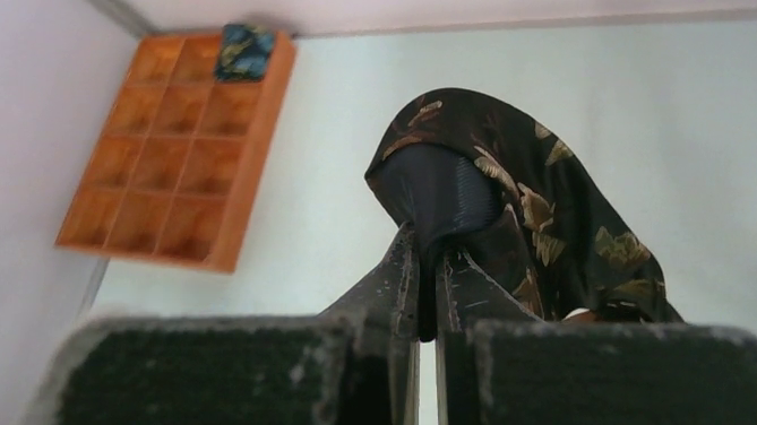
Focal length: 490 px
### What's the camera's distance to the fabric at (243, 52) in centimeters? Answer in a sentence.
That's 67.4 cm.

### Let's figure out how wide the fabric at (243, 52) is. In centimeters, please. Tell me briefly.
Looks like 6.7 cm.

